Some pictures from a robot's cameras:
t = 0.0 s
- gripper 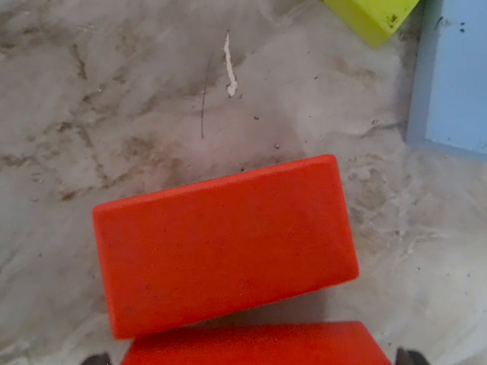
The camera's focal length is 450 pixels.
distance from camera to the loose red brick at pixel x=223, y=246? 10.5 centimeters
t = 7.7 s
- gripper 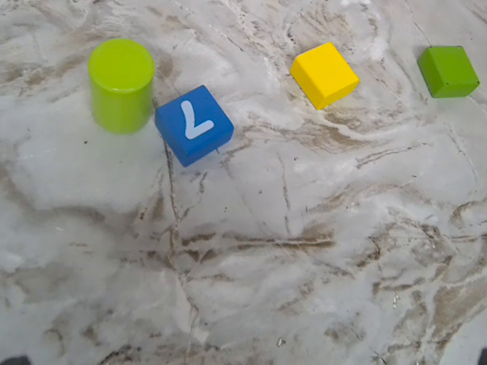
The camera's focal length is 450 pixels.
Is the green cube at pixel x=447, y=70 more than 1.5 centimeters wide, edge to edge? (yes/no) yes
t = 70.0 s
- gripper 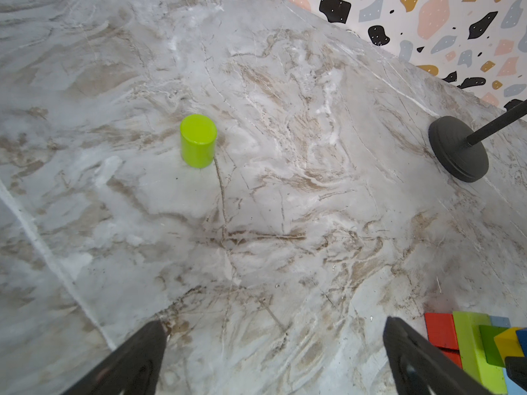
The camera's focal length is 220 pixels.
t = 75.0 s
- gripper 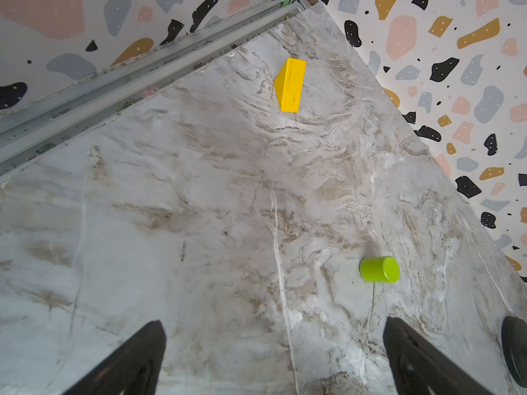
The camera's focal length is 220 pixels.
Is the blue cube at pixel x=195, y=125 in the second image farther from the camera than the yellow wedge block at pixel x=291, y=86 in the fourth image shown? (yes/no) no
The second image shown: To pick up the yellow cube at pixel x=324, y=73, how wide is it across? 3.2 centimeters
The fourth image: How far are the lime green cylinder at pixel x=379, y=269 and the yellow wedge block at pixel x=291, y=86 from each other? 24.3 centimeters
